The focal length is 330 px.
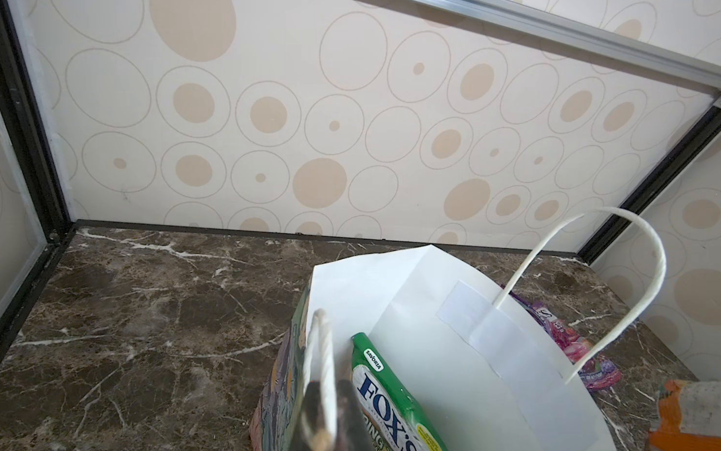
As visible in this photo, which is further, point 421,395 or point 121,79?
point 121,79

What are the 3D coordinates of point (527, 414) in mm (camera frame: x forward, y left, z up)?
(250, -117, -125)

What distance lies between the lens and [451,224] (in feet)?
2.549

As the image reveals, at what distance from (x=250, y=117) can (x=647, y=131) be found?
0.803 m

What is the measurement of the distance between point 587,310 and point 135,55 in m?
0.932

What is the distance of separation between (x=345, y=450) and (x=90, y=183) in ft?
2.023

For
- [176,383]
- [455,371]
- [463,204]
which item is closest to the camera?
[455,371]

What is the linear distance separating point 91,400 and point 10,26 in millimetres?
417

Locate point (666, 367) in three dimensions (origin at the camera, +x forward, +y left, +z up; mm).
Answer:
(690, -574, -249)

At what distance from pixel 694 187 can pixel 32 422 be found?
3.868 ft

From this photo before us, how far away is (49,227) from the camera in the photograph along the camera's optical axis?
484 millimetres

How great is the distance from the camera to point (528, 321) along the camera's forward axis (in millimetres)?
257

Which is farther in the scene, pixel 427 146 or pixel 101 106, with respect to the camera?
pixel 427 146

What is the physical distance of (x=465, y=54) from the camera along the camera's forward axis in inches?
20.85

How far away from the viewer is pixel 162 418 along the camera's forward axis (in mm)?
351

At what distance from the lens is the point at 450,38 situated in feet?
1.661

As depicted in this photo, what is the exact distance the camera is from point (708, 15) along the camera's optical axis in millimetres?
591

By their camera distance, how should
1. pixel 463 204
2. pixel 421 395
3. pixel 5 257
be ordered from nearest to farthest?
pixel 421 395 < pixel 5 257 < pixel 463 204

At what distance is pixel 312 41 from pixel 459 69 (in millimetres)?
247

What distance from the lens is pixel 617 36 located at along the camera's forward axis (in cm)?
54.6

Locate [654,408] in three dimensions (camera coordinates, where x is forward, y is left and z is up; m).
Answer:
(0.598, -0.477, -0.280)

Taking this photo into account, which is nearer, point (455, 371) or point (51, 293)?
point (455, 371)

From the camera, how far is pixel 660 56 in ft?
1.935
